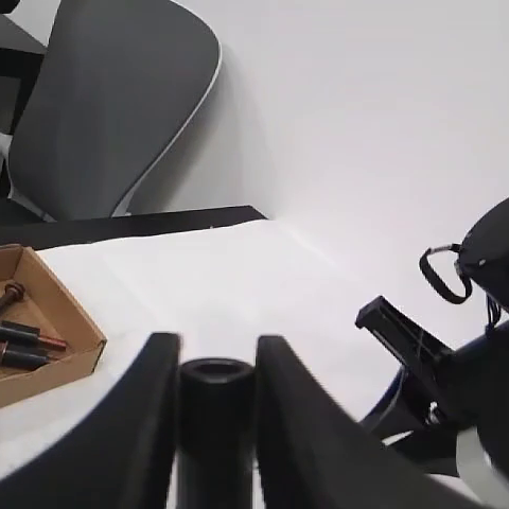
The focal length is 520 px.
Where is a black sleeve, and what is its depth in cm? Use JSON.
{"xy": [216, 424], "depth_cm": 10.3}
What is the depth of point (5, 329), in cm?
46.5
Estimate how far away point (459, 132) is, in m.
0.710
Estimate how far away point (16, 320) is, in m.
0.504
